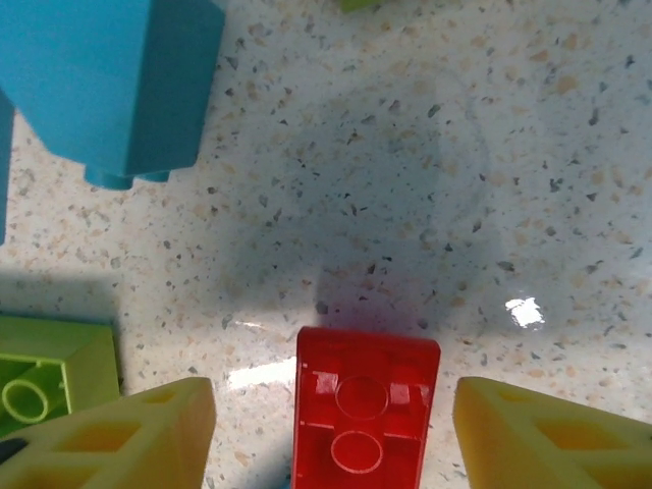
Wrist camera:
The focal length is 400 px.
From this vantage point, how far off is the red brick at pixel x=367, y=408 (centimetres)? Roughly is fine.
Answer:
9 centimetres
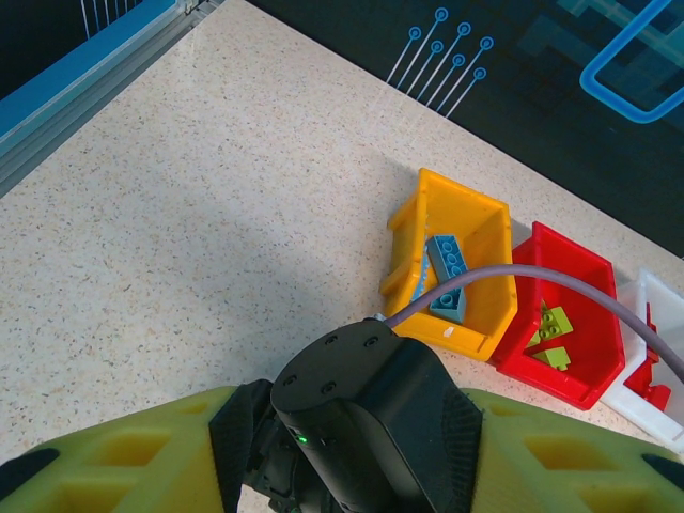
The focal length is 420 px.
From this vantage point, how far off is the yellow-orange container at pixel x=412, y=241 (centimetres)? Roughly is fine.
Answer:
42 centimetres
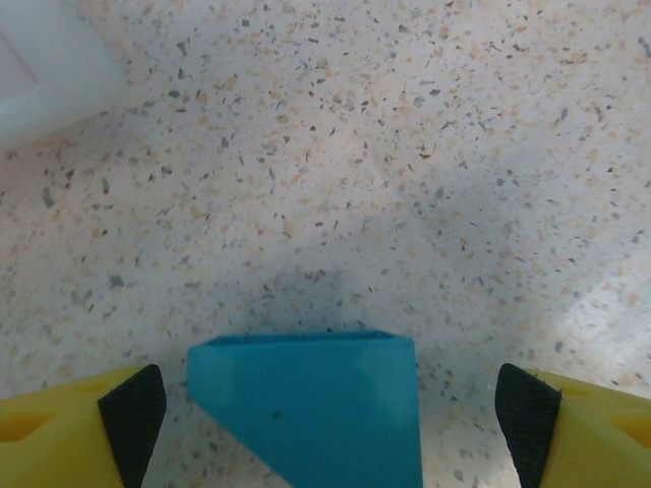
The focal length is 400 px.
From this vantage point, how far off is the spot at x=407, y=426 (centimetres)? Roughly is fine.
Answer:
8 centimetres
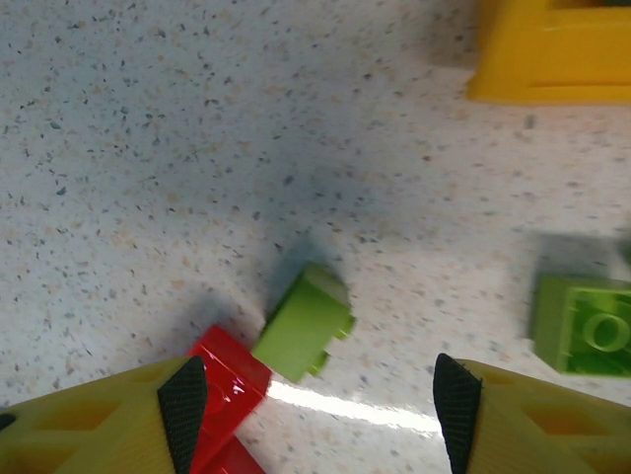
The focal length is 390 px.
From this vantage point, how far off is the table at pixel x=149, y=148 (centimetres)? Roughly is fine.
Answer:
15 centimetres
